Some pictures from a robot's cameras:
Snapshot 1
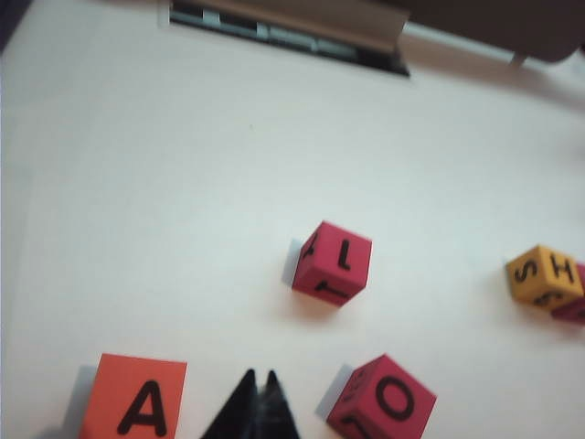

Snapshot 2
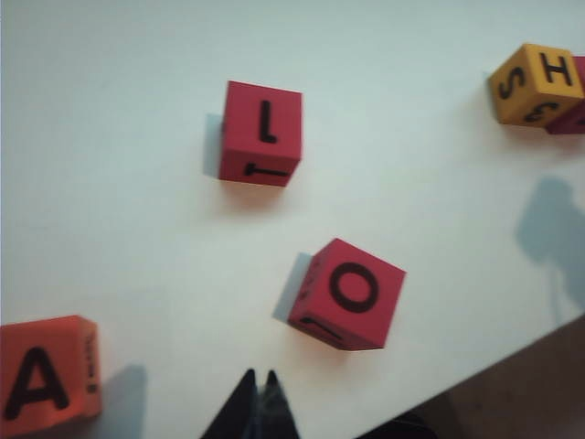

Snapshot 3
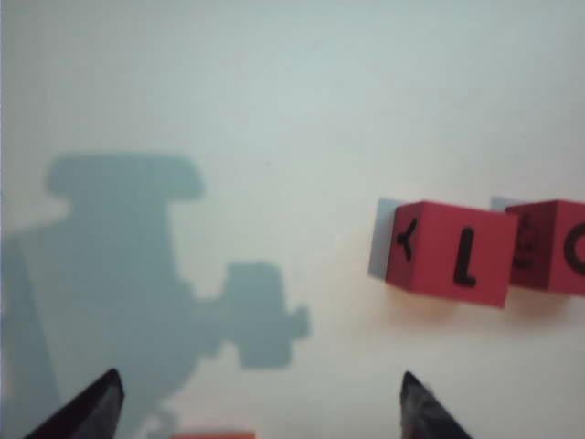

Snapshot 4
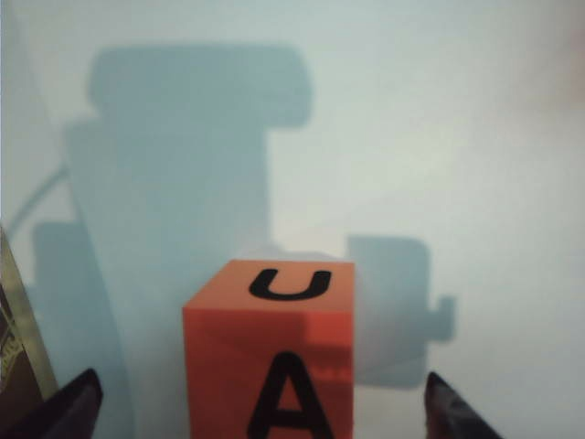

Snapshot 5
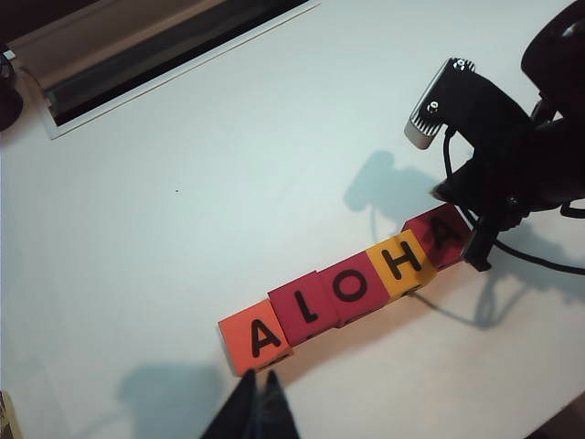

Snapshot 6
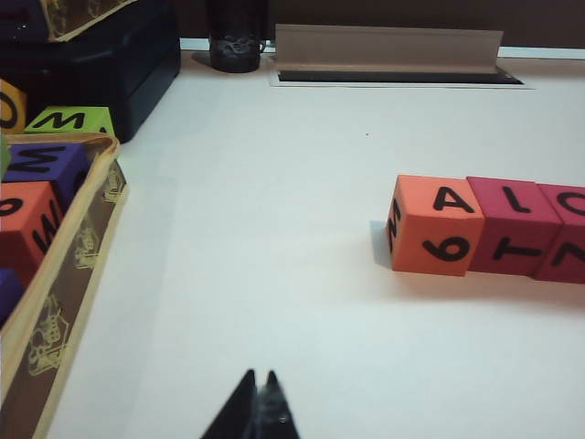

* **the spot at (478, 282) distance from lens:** 0.293 meters
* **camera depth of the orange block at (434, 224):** 0.272 meters
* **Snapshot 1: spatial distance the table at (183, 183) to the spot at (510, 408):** 0.374 meters
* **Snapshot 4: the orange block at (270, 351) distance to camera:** 0.124 meters
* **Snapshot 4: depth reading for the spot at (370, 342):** 0.172 meters
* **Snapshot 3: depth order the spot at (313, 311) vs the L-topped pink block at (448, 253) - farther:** the spot at (313, 311)
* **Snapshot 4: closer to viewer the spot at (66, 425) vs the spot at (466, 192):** the spot at (66, 425)
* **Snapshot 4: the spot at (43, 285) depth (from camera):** 0.190 meters
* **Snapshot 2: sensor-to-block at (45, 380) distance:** 0.195 meters
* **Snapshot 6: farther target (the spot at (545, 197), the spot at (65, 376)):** the spot at (545, 197)
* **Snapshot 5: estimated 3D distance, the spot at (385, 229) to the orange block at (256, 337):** 0.183 meters
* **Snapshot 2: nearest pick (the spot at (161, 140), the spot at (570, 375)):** the spot at (161, 140)
